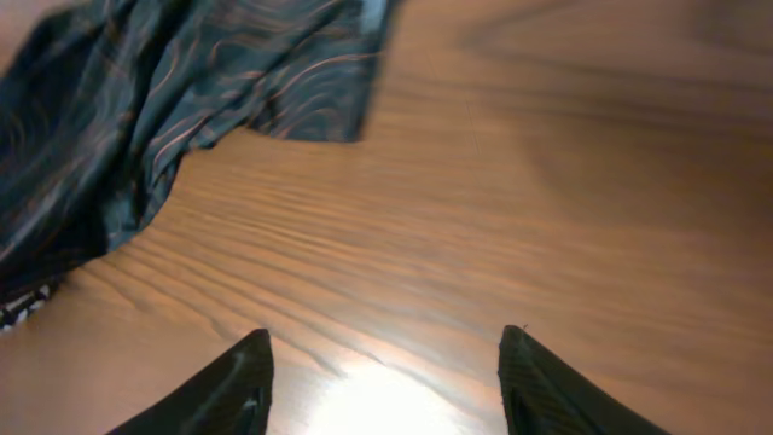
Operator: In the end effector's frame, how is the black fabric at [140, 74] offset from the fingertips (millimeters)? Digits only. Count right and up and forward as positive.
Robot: [-229, 41, 312]
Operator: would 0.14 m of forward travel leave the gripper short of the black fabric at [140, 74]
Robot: Yes
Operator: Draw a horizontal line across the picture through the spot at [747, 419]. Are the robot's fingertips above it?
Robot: Yes
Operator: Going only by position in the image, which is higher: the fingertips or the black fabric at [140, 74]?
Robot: The black fabric at [140, 74]
